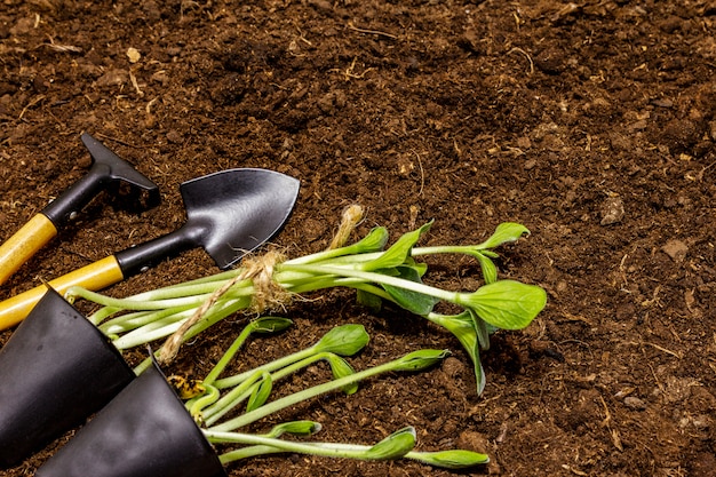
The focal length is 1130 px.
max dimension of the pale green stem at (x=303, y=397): 8 cm.
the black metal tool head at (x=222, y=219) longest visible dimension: 9 cm.
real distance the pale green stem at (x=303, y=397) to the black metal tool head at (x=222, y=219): 10 cm.
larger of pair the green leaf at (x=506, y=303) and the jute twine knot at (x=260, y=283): The jute twine knot.
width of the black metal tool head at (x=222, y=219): 4 cm.
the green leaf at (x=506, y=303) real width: 2 cm.
